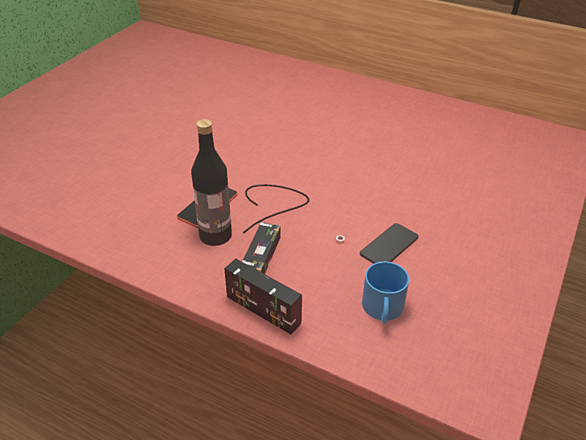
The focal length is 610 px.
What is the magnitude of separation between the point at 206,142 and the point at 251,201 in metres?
0.30

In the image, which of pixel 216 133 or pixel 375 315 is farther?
pixel 216 133

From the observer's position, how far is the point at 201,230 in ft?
4.49

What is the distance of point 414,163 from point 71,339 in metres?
1.38

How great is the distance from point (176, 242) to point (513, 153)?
0.94 metres

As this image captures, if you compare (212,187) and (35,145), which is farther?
(35,145)

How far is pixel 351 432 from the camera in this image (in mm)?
1927

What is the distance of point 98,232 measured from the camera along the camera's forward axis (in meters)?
1.42

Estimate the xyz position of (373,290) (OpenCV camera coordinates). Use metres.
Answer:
(0.157, 0.137, 1.185)

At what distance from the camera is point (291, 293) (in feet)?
3.81

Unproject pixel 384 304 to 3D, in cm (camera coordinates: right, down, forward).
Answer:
(17.5, 16.2, 116.8)

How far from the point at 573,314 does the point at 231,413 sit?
132.7 centimetres

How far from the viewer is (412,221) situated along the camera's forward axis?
145.7 cm

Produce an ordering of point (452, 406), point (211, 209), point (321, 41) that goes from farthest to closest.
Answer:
point (321, 41) > point (211, 209) > point (452, 406)

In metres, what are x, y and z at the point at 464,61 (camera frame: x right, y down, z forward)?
(0.509, -0.472, 1.813)

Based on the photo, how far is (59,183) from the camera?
1556mm

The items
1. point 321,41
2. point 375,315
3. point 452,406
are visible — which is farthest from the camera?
point 321,41

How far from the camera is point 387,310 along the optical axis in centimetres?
116.2

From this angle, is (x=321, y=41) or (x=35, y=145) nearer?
(x=35, y=145)

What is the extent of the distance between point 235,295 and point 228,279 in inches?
1.54

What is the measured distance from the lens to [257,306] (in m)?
1.22

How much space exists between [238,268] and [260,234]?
0.17m

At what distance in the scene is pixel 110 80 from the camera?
77.49 inches
